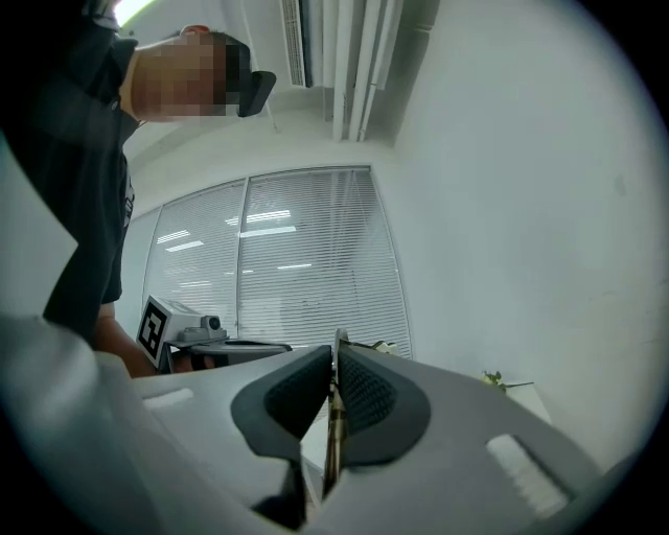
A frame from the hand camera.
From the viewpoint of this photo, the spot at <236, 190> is 113.9 centimeters away.
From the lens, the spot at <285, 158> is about 123.5 centimeters away.
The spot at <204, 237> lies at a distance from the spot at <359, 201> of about 125.4 centimeters.
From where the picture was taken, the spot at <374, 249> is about 105.7 centimeters away.
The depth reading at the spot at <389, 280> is 100.8 centimeters.
